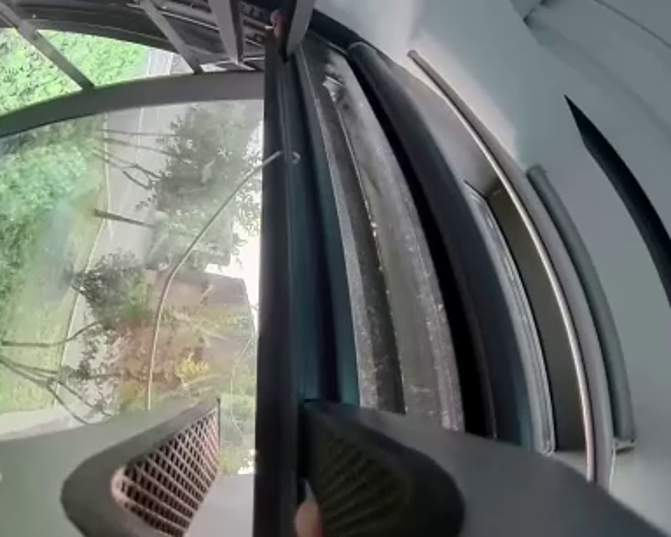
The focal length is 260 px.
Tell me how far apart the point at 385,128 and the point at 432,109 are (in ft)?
1.234

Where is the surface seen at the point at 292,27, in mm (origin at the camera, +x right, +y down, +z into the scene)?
(-26, -237, 209)

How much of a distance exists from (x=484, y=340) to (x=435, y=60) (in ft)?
1.736

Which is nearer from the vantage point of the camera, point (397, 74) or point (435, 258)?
point (435, 258)

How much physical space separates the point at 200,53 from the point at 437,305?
0.507 m

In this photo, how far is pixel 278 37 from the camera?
0.687 ft

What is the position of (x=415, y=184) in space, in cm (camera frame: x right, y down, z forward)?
(7.6, -7.7, 25.2)

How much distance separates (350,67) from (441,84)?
0.461 feet

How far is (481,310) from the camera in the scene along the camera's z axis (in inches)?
7.51

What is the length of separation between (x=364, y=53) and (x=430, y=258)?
378 millimetres

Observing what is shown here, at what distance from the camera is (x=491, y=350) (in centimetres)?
17.8

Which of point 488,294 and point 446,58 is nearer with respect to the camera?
point 488,294

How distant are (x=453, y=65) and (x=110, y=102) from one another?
66.5 centimetres

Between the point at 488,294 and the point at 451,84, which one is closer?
the point at 488,294

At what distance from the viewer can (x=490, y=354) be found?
0.177 metres

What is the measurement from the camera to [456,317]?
0.637 feet

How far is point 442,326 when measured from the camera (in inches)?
7.38

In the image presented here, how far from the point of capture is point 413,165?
25.8cm

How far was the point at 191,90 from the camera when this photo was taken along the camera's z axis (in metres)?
0.369

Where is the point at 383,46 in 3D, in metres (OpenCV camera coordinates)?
(0.110, -0.396, 0.418)

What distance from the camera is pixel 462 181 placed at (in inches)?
10.11
